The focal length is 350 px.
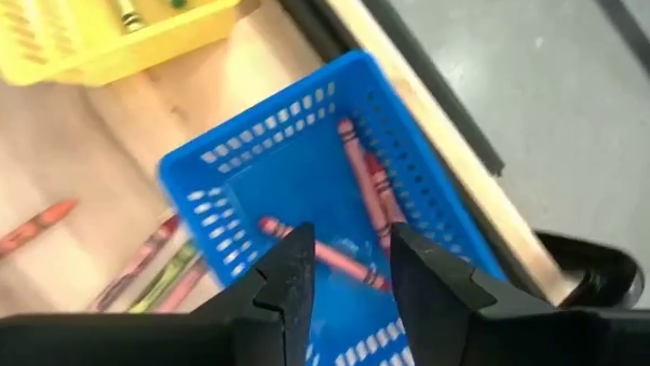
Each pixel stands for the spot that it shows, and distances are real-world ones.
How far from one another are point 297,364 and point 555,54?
1.352 meters

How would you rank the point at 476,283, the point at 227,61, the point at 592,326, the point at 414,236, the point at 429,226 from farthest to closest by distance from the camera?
1. the point at 227,61
2. the point at 429,226
3. the point at 414,236
4. the point at 476,283
5. the point at 592,326

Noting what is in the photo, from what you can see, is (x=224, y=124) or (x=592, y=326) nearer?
(x=592, y=326)

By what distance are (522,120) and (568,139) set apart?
6.58 inches

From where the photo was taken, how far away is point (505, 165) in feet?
3.550

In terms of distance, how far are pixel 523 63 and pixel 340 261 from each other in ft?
3.828

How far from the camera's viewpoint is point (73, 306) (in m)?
0.206

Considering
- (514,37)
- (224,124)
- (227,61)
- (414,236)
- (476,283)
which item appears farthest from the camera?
(514,37)

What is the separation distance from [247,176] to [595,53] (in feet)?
4.468

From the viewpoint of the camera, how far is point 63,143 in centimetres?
20.8

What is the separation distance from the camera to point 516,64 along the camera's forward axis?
109.7 centimetres

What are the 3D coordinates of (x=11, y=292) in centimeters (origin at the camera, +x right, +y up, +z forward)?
(-18.4, -6.4, 20.4)

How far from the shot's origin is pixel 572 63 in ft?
3.653

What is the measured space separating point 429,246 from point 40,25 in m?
0.218

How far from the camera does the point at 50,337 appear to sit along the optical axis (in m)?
0.033

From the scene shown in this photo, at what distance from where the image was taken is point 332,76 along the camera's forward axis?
0.163 m

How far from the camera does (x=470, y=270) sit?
75mm

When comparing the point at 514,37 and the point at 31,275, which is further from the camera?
the point at 514,37

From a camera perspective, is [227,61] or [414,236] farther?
[227,61]

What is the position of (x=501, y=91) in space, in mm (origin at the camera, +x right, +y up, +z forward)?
(552, 287, 1090)

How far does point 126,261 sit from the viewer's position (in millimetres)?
209

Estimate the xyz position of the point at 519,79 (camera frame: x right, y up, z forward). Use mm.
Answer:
(615, 327, 1096)

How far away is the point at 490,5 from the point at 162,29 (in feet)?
3.993
